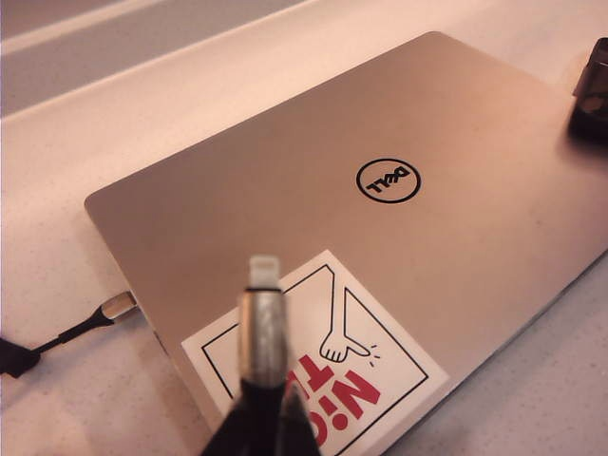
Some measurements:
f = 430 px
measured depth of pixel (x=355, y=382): 19.4 cm.
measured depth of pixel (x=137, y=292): 22.9 cm.
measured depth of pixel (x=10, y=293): 25.7 cm.
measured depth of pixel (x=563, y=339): 22.2 cm.
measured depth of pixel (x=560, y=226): 24.3 cm.
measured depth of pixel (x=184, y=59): 41.6 cm.
